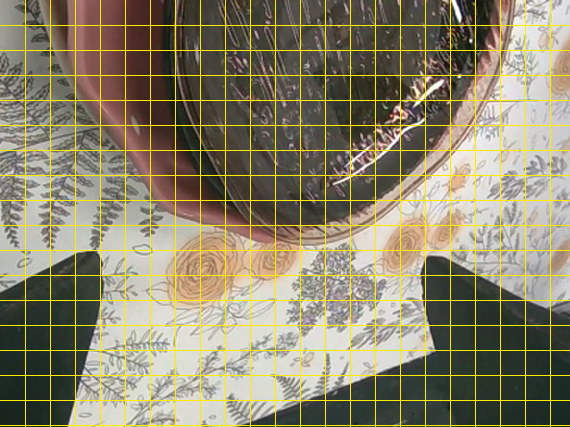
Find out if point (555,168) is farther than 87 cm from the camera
no

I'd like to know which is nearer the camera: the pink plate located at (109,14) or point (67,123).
pink plate located at (109,14)

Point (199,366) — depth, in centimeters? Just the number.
27.6

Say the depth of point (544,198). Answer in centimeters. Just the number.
44.4

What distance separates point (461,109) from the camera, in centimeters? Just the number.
24.1

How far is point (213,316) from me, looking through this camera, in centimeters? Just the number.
26.6

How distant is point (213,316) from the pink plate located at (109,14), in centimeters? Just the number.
15.9

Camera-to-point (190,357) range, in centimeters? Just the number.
27.0

